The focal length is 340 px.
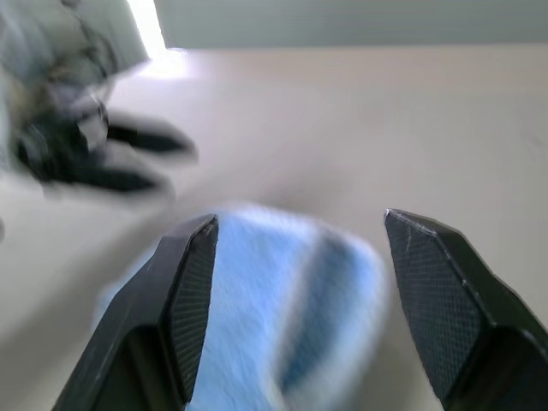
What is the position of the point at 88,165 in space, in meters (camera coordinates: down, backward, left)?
(-0.025, -0.212, 0.114)

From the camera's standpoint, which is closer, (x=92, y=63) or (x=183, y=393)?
(x=183, y=393)

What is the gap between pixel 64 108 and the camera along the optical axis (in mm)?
218

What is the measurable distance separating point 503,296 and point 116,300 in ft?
0.237

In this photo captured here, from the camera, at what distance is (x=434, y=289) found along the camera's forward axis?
72mm

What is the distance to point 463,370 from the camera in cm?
6.3

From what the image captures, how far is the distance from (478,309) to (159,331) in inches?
2.22

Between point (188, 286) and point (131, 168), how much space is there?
0.168 meters

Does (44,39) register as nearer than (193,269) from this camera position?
No

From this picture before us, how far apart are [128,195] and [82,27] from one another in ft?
0.360

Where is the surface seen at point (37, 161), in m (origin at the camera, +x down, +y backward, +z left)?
(-0.027, -0.209, 0.145)

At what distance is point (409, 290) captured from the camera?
0.086 metres

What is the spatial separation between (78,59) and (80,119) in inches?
1.49

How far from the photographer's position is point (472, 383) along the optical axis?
63mm

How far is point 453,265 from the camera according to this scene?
0.220ft

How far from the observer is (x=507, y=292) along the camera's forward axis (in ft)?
0.207

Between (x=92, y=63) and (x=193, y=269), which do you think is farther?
(x=92, y=63)

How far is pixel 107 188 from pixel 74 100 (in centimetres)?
6.7

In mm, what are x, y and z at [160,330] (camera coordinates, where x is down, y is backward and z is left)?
(22, -58, 19)

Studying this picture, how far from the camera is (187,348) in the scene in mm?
70

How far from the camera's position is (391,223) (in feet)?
0.325
